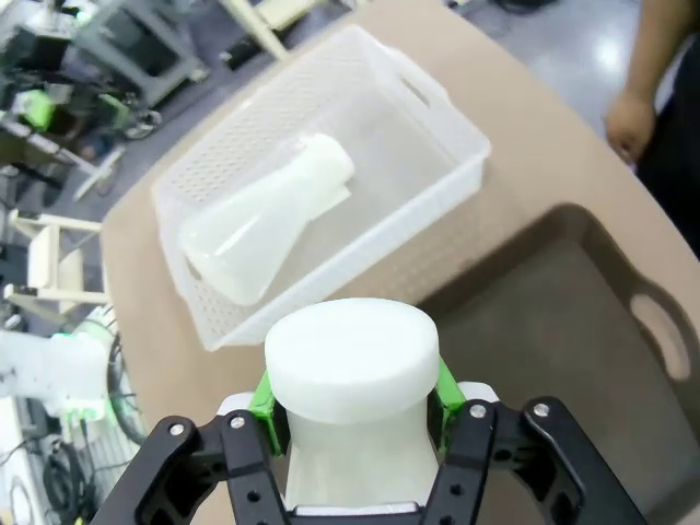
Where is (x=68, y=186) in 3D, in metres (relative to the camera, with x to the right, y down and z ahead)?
(-2.067, -0.626, 2.329)

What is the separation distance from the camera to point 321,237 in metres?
0.39

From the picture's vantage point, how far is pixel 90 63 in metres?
1.79

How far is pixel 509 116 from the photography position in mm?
354

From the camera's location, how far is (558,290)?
0.988 ft

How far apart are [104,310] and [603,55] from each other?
1.87 m

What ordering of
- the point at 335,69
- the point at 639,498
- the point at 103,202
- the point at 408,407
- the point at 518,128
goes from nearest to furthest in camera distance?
the point at 408,407, the point at 639,498, the point at 518,128, the point at 335,69, the point at 103,202

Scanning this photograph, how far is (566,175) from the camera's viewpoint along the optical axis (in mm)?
321

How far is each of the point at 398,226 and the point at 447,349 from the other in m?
0.11

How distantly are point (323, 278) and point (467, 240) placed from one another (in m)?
0.13

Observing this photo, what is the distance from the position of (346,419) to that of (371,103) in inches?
14.97

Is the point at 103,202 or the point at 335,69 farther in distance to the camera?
the point at 103,202

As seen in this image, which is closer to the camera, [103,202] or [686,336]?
[686,336]

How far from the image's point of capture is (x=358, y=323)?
0.434ft

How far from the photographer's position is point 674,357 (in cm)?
24.9

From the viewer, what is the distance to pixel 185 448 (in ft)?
0.31

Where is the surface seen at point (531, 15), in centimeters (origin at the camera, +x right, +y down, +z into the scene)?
(79.4, -112.9, 135.5)

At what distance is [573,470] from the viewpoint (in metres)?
0.08

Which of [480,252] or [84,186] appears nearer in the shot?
[480,252]

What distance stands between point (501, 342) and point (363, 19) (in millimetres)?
436

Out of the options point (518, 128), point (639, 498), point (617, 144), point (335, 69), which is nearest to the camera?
point (639, 498)

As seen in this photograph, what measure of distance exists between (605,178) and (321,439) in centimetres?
34.0

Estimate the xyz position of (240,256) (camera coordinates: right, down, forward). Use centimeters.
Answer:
(-9.7, -1.4, 33.8)
